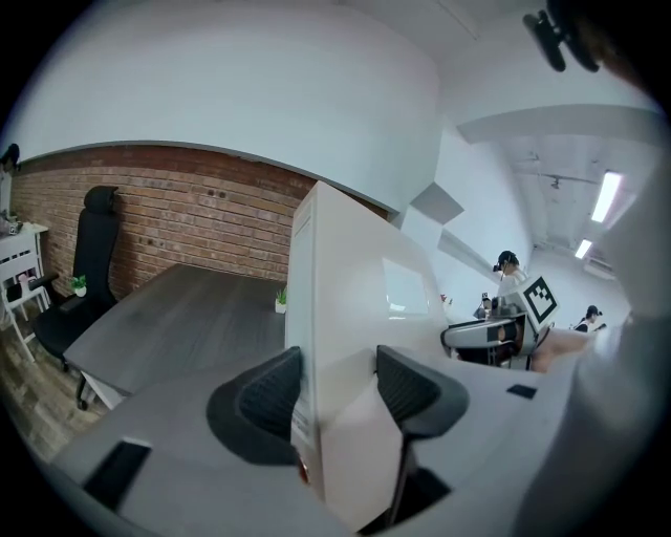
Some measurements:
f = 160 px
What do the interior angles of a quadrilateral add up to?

They add up to 360 degrees.

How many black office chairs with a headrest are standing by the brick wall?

There is one black office chair with a headrest by the brick wall.

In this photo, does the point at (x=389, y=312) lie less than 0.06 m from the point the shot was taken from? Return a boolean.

false

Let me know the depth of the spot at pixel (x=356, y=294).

approx. 0.109 m

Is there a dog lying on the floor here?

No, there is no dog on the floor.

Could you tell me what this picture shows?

It is a fisheye view of an office-like room with grey tabletops, a tall white panel or cabinet, a brick and white wall, a black chair on the left, people in dark caps on the right, and two dark gripper fingers in the foreground.

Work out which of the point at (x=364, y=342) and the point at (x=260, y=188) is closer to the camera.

the point at (x=364, y=342)

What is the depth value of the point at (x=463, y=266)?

approx. 1.611 m

